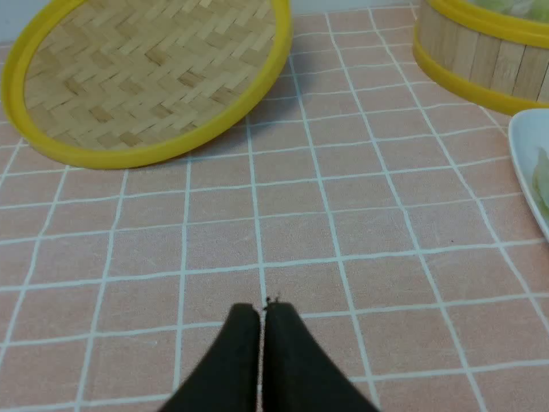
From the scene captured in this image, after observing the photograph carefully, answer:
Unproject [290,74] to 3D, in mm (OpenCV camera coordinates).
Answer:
(14, -122, 482)

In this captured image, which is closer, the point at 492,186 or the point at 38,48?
the point at 492,186

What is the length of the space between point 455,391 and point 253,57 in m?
0.29

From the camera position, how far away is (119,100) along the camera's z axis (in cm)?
42.3

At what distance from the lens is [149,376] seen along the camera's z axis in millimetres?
253

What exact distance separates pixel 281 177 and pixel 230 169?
0.04 metres

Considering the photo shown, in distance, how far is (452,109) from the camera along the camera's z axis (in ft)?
1.42

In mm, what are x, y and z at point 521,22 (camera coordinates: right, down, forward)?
(176, -131, 381)

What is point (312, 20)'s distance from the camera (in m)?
0.57

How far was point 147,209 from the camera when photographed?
0.35 metres

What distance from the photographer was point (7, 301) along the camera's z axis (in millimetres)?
288

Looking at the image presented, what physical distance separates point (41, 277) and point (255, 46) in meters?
0.25

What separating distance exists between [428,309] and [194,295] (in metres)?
0.13

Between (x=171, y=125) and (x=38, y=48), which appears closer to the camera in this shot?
(x=171, y=125)

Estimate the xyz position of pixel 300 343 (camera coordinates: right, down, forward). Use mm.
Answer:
(5, 25, 95)

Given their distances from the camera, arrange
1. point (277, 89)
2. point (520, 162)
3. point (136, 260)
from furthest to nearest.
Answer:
point (277, 89)
point (520, 162)
point (136, 260)

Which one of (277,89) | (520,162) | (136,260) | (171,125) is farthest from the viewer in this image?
(277,89)

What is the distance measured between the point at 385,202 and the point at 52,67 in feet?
1.02

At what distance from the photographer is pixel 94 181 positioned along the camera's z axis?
1.209 feet

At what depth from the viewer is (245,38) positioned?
0.44 metres

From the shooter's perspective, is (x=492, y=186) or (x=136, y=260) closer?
(x=136, y=260)

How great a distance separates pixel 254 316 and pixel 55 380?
7.46 inches

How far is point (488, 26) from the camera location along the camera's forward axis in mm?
396
